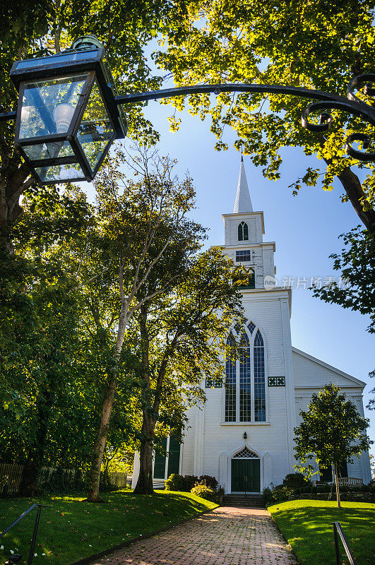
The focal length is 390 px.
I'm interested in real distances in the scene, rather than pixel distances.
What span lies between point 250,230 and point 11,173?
29.9 meters

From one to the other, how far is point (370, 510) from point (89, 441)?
11.9m

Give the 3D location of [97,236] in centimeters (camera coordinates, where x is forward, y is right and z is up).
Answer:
(1739, -399, 206)

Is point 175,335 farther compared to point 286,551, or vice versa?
point 175,335

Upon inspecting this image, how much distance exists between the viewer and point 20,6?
229 inches

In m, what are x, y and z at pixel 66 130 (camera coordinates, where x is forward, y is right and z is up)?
(2.47, -0.77, 0.96)

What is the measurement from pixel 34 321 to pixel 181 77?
796cm

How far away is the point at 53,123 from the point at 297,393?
3045 centimetres

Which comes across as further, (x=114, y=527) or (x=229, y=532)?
(x=229, y=532)

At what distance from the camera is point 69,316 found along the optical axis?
1286 centimetres

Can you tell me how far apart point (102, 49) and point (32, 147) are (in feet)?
2.74

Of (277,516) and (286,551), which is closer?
(286,551)

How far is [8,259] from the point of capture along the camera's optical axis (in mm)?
7543

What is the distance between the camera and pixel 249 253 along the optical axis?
35250 mm

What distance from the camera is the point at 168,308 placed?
853 inches

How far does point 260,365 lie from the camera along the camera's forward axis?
99.2 ft

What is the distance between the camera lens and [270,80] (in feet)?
34.3

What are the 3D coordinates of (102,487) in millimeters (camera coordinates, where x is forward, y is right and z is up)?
(22578, -4934, -11846)

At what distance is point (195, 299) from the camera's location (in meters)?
20.8

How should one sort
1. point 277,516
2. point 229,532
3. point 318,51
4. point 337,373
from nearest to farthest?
point 318,51 < point 229,532 < point 277,516 < point 337,373

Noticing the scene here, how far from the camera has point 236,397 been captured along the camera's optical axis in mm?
29578

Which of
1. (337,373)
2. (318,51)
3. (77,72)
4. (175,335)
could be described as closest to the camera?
(77,72)

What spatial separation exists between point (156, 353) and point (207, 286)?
4880mm
